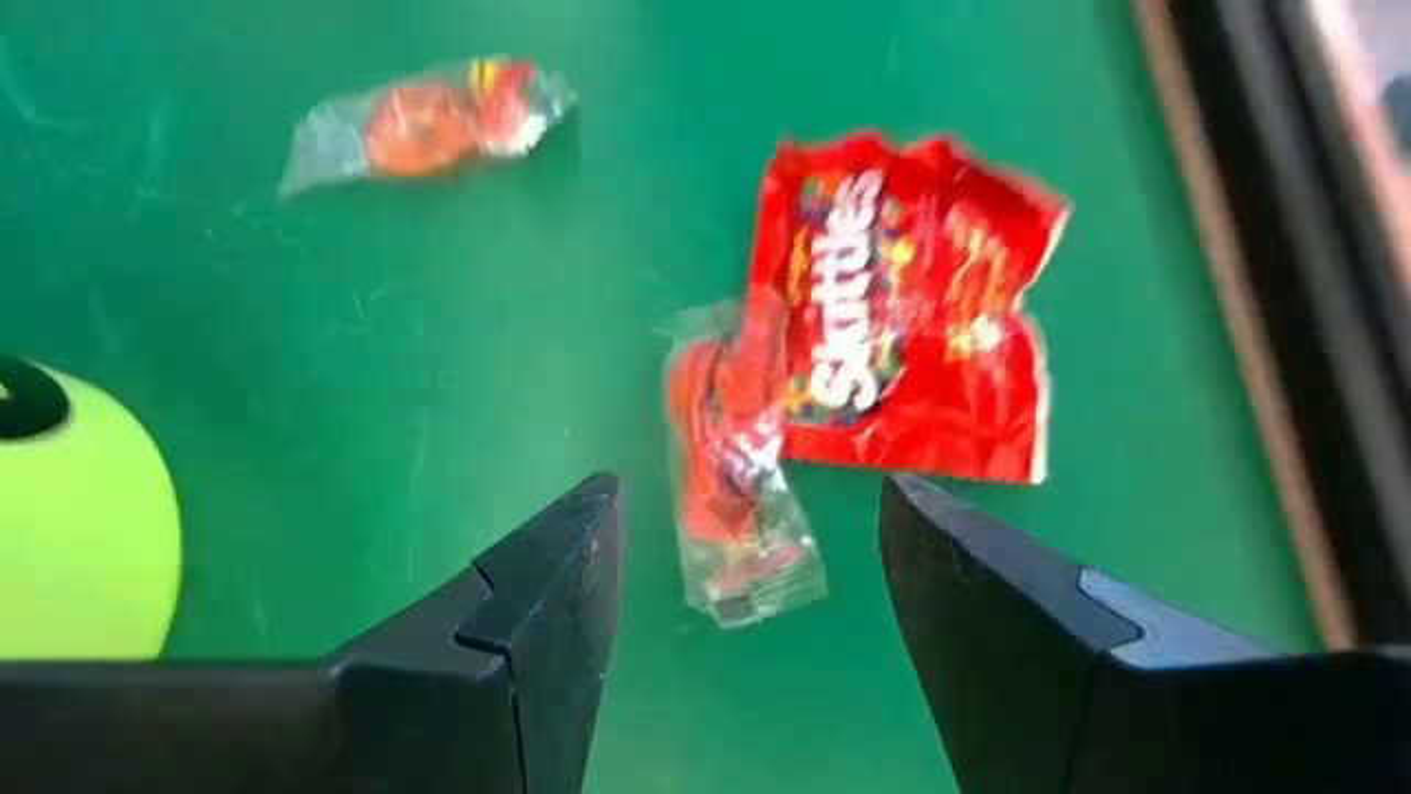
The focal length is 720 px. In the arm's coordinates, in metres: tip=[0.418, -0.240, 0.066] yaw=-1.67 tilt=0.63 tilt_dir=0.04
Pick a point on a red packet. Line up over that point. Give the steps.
Red packet: at (905, 232)
Where the gripper would land: (771, 537)
Gap right in the picture ≈ 0.032 m
Gap up in the picture ≈ 0.066 m
Picture right, in the arm's axes = (cos(yaw), sin(yaw)) = (cos(-1.67), sin(-1.67)) = (-0.099, -0.995)
Picture up, in the arm's axes = (-sin(yaw), cos(yaw)) = (0.995, -0.099)
Move = gap right × picture right + gap up × picture up = 0.032 × (-0.099, -0.995) + 0.066 × (0.995, -0.099) = (0.063, -0.038) m
New position = tip + move = (0.418, -0.240) + (0.063, -0.038) = (0.481, -0.278) m
Distance to move = √(0.063² + (-0.038)²) = 0.074 m
Lined up before the move (within 0.02 m)? 0.074 ≥ 0.02, so no
